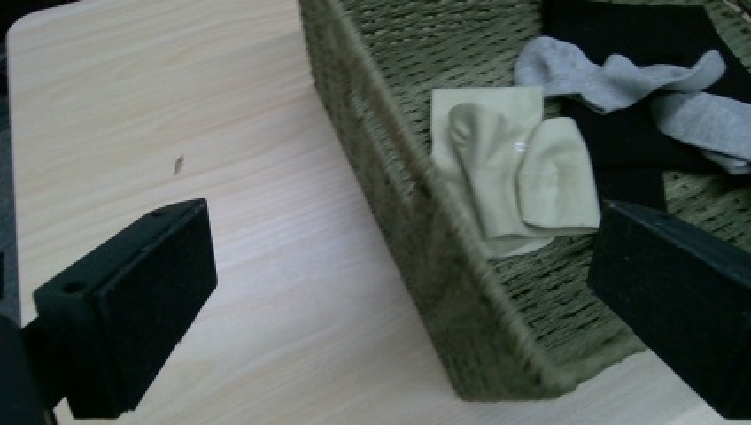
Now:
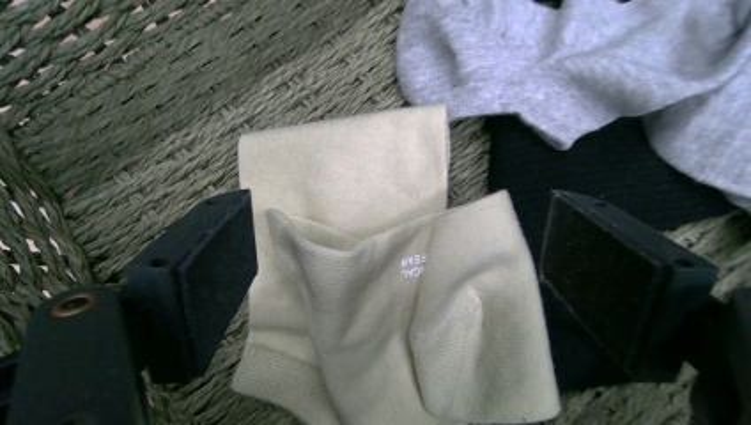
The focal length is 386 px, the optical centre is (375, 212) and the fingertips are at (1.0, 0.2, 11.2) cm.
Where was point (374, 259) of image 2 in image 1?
[502, 134]
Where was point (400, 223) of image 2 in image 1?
[516, 126]
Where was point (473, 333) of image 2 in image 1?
[552, 186]
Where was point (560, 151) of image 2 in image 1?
[601, 115]
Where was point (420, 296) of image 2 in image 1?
[524, 160]
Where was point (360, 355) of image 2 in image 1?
[492, 177]
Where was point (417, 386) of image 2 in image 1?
[518, 208]
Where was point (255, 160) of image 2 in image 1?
[440, 98]
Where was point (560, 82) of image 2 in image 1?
[603, 83]
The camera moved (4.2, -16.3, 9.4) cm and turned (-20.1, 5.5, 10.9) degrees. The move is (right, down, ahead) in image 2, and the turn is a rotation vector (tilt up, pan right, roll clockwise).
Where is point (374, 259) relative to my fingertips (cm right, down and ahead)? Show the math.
Same point in image 1: (502, 134)
Lens distortion: small
Corrected for the turn = (502, 134) rotated by (20.1, -5.5, -10.9) degrees = (445, -43)
Parallax in y = -43 - 259 = -302 px
Pixels from centre = -43 - 212 = -255 px
Depth = (focal length * move down - pixels from centre * move ahead) / parallax = (386 * (-16.3) - (-255) * 9.4) / (-302) = (-6291.8 - (-2397)) / (-302) = -3894.8 / (-302) = 12.9 cm
Right of the camera = (x - centre x) * depth / focal length = (374 - 375) * 12.9 / 386 = 0.0 cm
Down from the camera = (y - centre y) * depth / focal length = (259 - 212) * 12.9 / 386 = 1.6 cm
Offset = (right, down, depth) - fingertips = (0.0, 1.6, 12.9) - (1.0, 0.2, 11.2) = (-1.0, 1.4, 1.7) cm
Is that point where the fingertips would close? no
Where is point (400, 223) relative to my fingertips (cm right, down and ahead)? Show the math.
Same point in image 1: (516, 126)
Lens distortion: small
Corrected for the turn = (516, 126) rotated by (20.1, -5.5, -10.9) degrees = (460, -56)
Parallax in y = -56 - 223 = -279 px
Pixels from centre = -56 - 212 = -268 px
Depth = (focal length * move down - pixels from centre * move ahead) / parallax = (386 * (-16.3) - (-268) * 9.4) / (-279) = (-6291.8 - (-2519.2)) / (-279) = -3772.6 / (-279) = 13.5 cm
Right of the camera = (x - centre x) * depth / focal length = (400 - 375) * 13.5 / 386 = 0.9 cm
Down from the camera = (y - centre y) * depth / focal length = (223 - 212) * 13.5 / 386 = 0.4 cm
Offset = (right, down, depth) - fingertips = (0.9, 0.4, 13.5) - (1.0, 0.2, 11.2) = (-0.1, 0.2, 2.3) cm
Is that point where the fingertips would close? no
